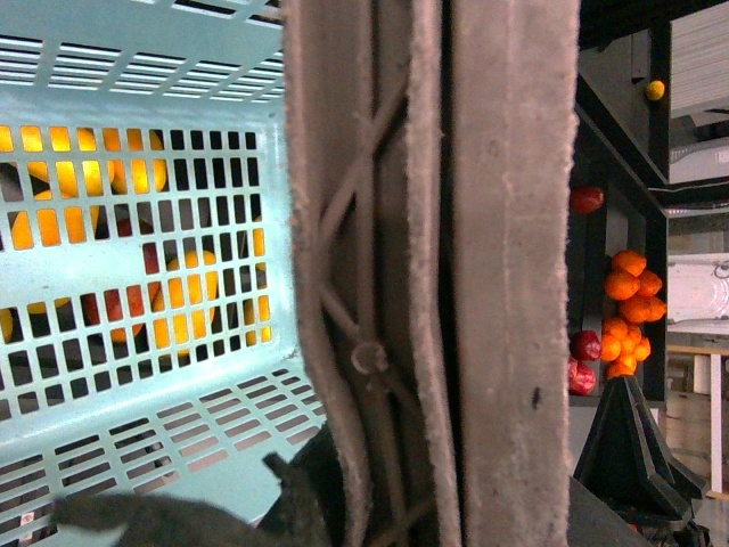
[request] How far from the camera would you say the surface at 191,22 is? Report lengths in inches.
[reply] 7.4 in
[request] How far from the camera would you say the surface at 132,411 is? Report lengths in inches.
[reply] 12.3 in
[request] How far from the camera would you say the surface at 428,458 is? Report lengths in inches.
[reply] 3.1 in
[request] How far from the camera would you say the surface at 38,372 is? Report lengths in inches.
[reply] 10.5 in
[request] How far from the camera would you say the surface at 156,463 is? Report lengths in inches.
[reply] 10.6 in
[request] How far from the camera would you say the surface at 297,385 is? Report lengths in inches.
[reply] 13.7 in
